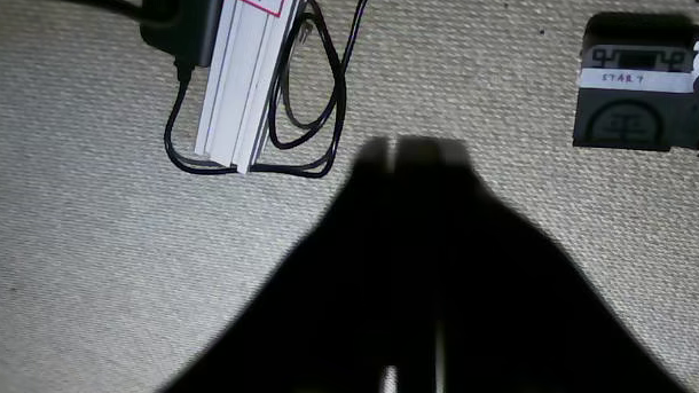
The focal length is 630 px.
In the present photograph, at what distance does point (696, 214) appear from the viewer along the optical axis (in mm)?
666

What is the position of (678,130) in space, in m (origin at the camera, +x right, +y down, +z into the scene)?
(0.326, -0.066, 0.590)

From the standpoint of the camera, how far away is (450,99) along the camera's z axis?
0.674m

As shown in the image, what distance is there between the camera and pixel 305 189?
795 mm

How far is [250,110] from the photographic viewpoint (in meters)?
0.695

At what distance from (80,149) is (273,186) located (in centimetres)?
25.5

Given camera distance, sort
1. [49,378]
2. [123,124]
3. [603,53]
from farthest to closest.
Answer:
[49,378] → [123,124] → [603,53]

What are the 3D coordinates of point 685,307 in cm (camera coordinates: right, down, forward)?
(41.7, 13.8, 72.9)

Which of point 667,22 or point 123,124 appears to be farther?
point 123,124

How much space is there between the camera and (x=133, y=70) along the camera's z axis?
77.1cm

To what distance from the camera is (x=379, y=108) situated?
27.66 inches

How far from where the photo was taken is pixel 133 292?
98.0 centimetres

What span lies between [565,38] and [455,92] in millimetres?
126

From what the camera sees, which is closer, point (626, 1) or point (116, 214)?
point (626, 1)

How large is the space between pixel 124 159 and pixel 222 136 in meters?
0.189

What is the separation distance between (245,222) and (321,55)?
26.8 centimetres

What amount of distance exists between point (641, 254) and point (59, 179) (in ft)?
2.480

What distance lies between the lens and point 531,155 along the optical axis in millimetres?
681

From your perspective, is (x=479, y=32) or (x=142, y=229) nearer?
(x=479, y=32)

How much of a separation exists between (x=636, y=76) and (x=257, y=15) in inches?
14.43

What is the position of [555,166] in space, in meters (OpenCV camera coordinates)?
(0.231, -0.033, 0.682)

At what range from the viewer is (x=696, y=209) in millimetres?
662

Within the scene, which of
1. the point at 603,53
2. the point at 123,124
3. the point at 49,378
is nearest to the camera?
the point at 603,53
